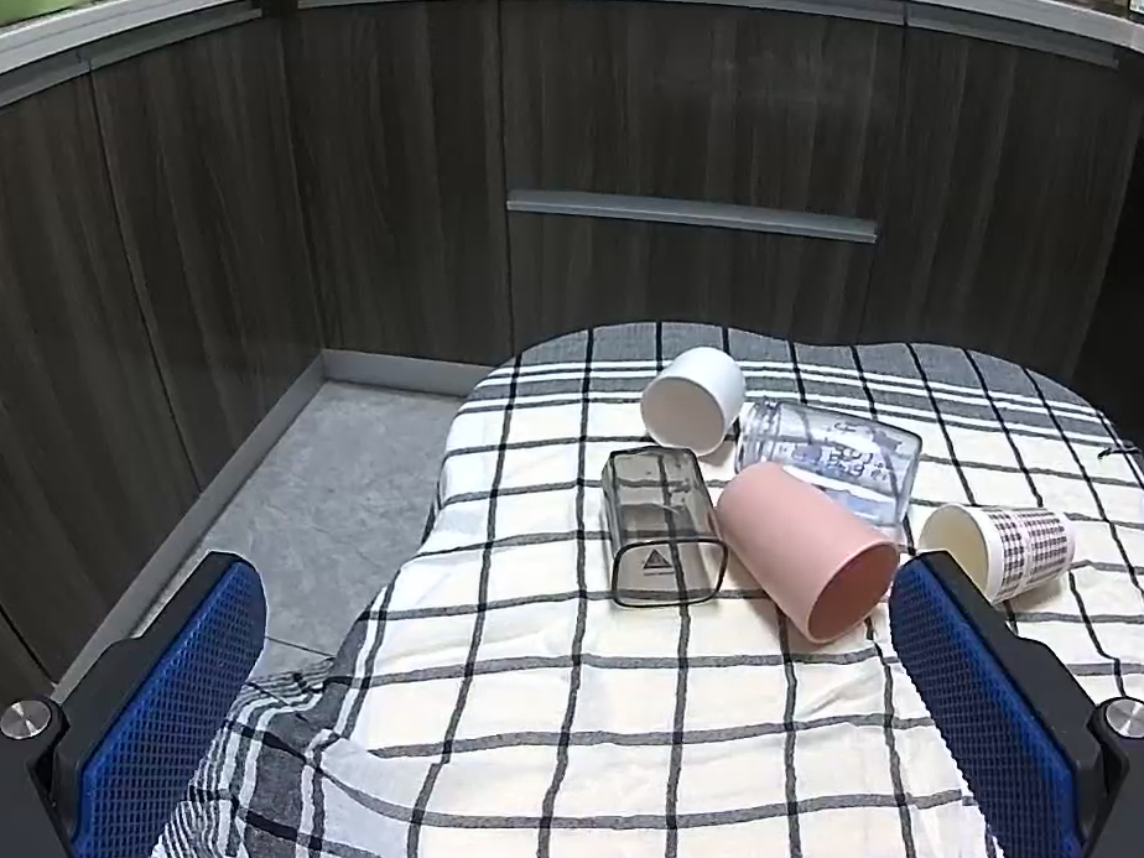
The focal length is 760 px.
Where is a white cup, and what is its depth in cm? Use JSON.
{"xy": [692, 404], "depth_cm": 55.1}
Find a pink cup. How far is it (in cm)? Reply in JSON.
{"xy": [816, 561], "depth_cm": 39.5}
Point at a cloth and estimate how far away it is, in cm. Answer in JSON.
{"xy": [692, 830], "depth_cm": 31.4}
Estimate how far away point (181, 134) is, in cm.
93.6
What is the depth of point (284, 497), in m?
1.23
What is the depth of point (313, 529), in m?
1.17
